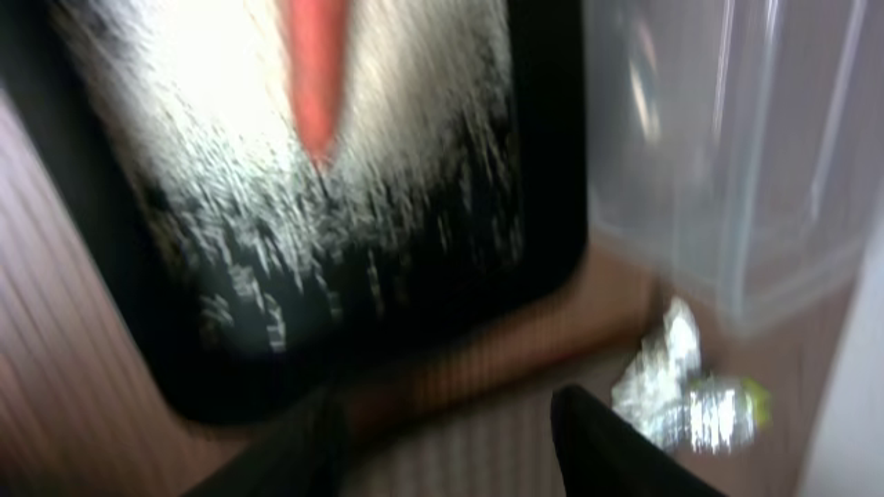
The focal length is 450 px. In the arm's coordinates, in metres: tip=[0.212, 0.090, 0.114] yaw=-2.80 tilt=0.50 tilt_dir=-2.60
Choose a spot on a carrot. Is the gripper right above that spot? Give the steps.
Carrot: at (323, 80)
Spot straight below the gripper: (311, 238)
Offset right in the image ≈ 0.010 m
Offset up in the image ≈ 0.065 m
Image right, in the arm's axes = (cos(yaw), sin(yaw)) = (cos(-2.80), sin(-2.80)) = (-0.942, -0.335)
Image up, in the arm's axes = (-sin(yaw), cos(yaw)) = (0.335, -0.942)
Move = offset right · image right + offset up · image up = 0.010 · (-0.942, -0.335) + 0.065 · (0.335, -0.942) = (0.012, -0.065) m
Goal = tip + move = (0.212, 0.090) + (0.012, -0.065) = (0.224, 0.025) m
Length of the move = √(0.012² + (-0.065)²) = 0.066 m
Lined up (within 0.02 m)? 0.066 ≥ 0.02, so no
